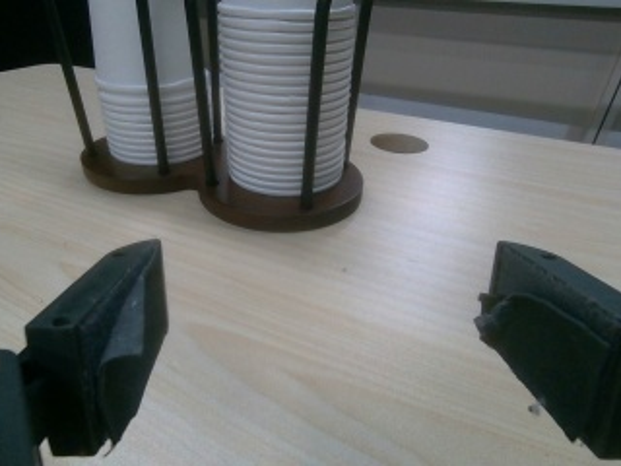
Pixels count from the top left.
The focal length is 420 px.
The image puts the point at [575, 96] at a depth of 137.3 centimetres.
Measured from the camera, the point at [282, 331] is 17.4 centimetres away.
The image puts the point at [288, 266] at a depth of 21.0 centimetres.
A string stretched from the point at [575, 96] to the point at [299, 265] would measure 150.2 centimetres.
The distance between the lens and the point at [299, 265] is 21.1 centimetres.
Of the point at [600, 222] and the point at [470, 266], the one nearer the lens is the point at [470, 266].
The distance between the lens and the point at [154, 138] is 25.6 centimetres.
